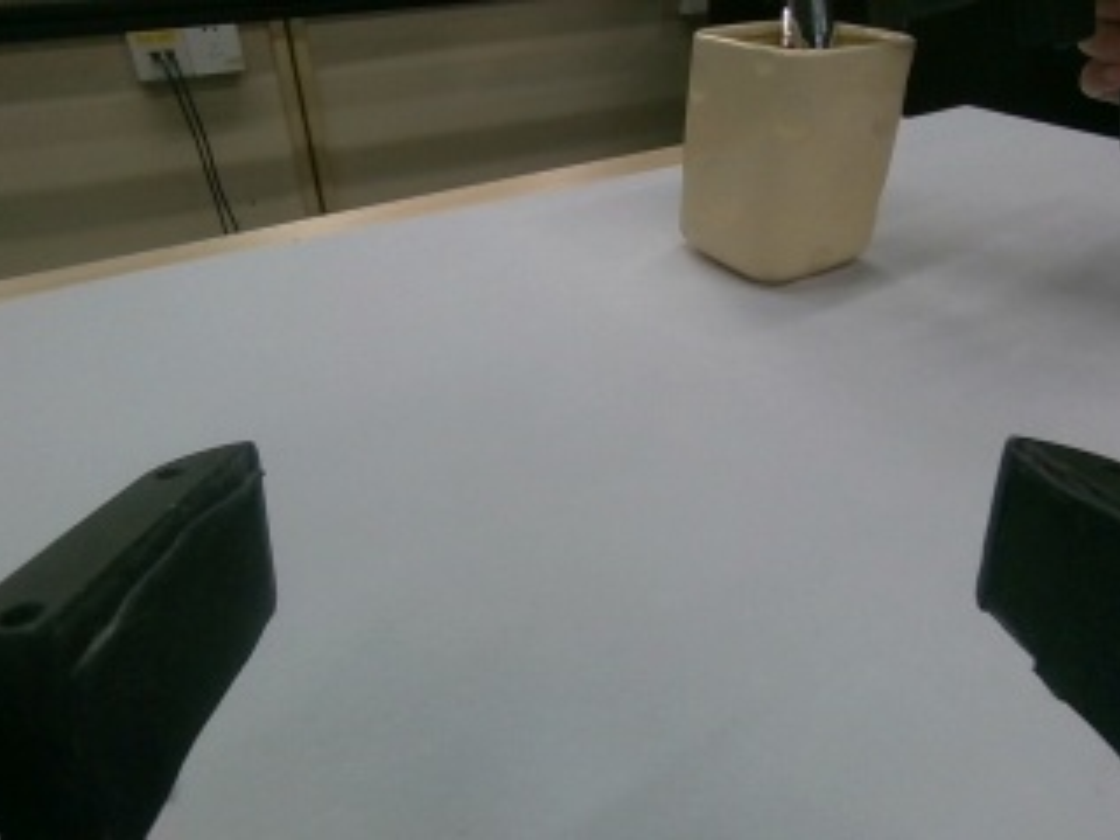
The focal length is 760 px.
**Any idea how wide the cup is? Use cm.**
9.4 centimeters wide.

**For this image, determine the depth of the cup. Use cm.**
Roughly 32.5 centimeters.

